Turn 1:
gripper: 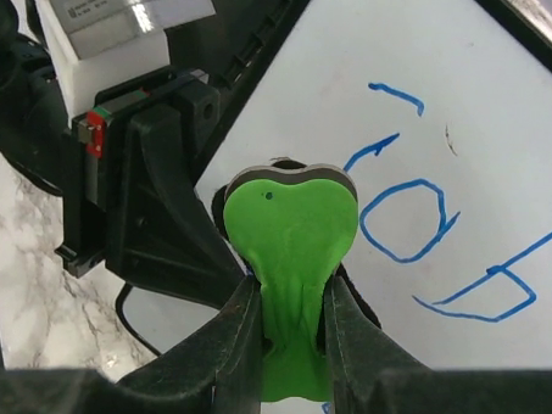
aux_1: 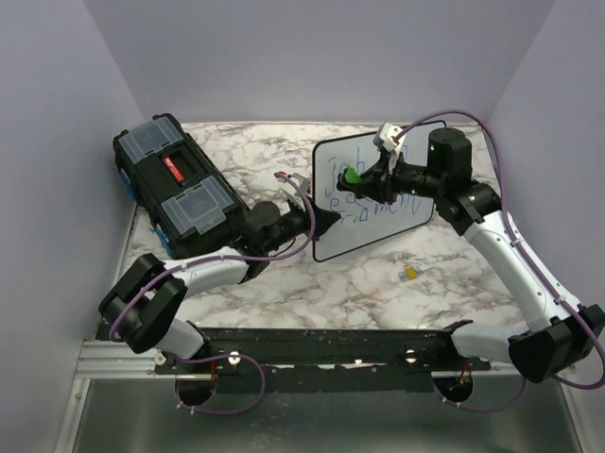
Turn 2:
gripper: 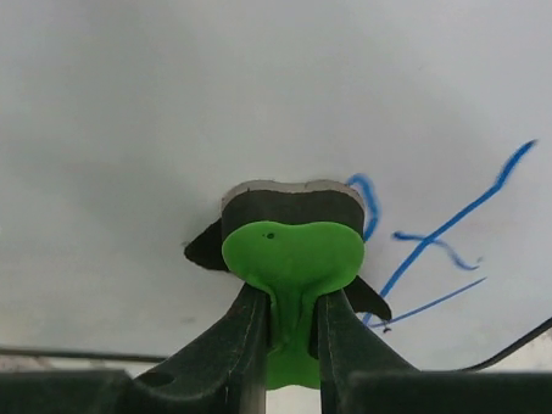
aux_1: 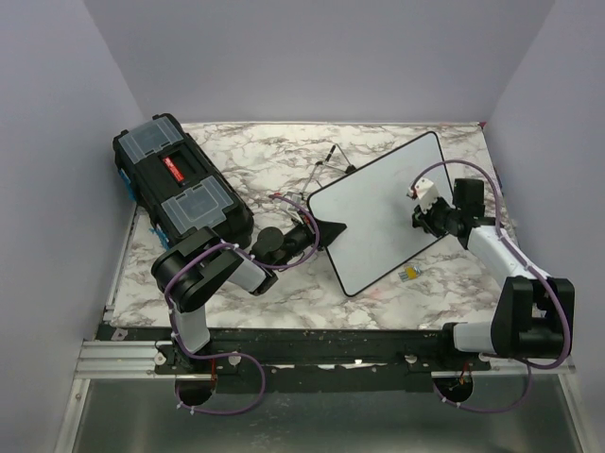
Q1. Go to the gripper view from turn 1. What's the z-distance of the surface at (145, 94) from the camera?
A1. 0.211 m

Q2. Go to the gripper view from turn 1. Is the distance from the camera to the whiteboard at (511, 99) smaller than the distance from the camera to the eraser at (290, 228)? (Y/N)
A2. N

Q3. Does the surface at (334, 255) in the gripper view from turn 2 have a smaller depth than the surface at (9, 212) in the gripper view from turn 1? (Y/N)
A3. Y

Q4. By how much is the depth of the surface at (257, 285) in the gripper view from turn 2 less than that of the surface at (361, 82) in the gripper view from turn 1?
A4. 0.040 m

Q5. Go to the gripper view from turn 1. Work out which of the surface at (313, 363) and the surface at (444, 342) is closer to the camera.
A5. the surface at (313, 363)

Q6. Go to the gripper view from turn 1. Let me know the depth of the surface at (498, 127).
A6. 0.152 m

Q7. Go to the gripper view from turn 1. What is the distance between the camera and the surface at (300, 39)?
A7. 0.168 m

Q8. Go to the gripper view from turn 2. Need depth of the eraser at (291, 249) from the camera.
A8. 0.122 m

